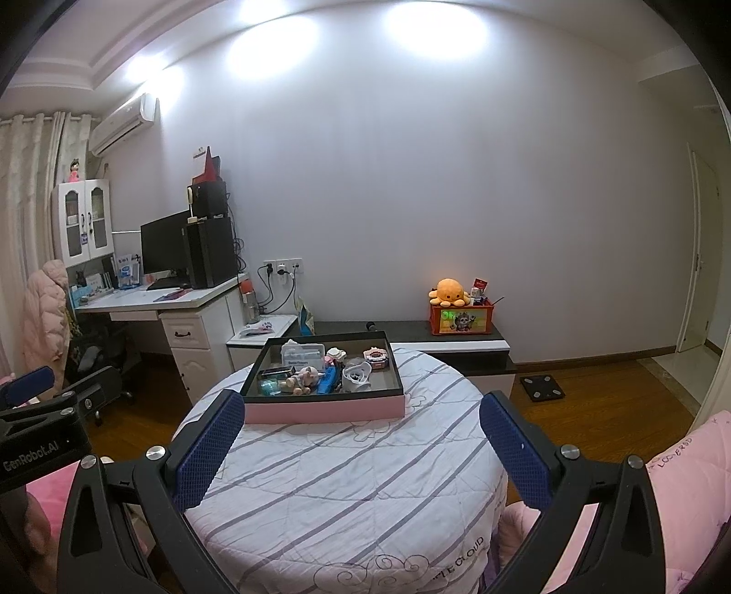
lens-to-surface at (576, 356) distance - 1.58m
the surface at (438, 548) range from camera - 0.22m
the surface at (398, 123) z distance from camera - 1.27m
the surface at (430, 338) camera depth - 1.40m
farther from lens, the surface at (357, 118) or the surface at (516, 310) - the surface at (516, 310)
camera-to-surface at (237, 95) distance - 1.27m
